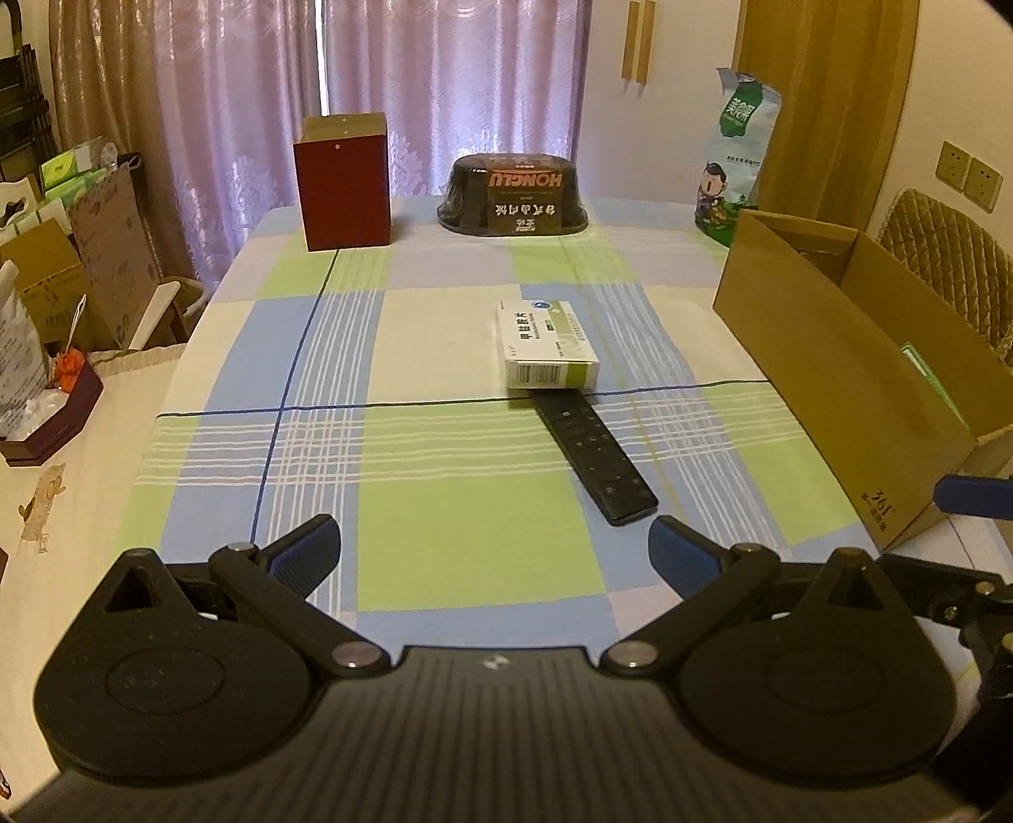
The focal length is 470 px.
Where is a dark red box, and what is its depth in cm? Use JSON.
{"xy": [346, 181], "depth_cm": 48.7}
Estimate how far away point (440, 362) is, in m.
0.406
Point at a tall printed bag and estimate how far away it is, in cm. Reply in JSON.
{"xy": [738, 159], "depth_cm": 54.2}
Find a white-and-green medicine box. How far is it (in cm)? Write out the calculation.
Location: (548, 345)
Edge pixels: (501, 346), (589, 345)
Size in the image = √((589 − 501)² + (346 − 345)²) = 88 px
Physical size ≈ 7.0 cm
Distance from the camera = focal length × physical size ÷ size in the image = 470 × 7.0 ÷ 88 = 37.4 cm
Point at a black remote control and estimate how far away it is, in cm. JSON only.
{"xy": [596, 459], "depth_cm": 31.9}
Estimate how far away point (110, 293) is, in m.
0.814
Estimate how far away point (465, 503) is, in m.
0.305
